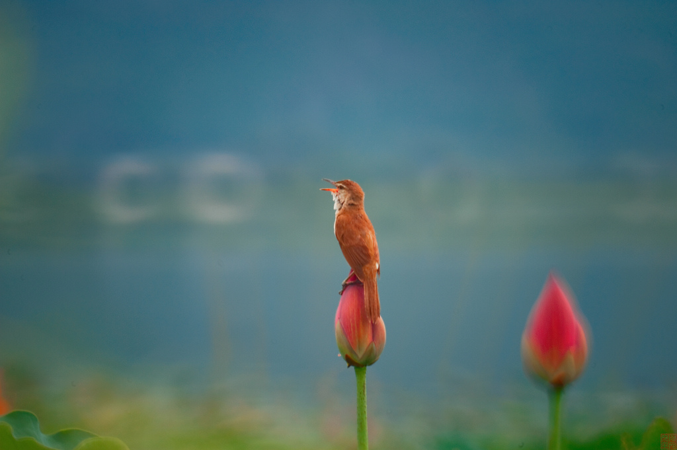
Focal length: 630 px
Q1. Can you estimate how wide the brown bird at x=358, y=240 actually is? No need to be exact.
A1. Approx. 47 mm.

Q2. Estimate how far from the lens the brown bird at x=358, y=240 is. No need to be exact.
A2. Approx. 778 mm.

